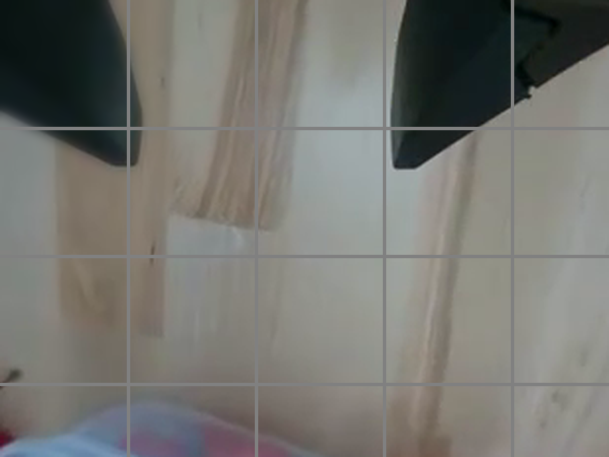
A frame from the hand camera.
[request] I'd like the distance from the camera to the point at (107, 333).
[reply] Roughly 245 mm.
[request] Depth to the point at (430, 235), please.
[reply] Roughly 205 mm.
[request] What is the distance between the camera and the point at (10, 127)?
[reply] Roughly 232 mm.
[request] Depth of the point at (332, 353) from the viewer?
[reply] Roughly 225 mm.
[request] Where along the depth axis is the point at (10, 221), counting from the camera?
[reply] Roughly 243 mm.
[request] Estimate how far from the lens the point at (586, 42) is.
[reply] Roughly 64 mm.
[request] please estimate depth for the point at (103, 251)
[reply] Roughly 236 mm.
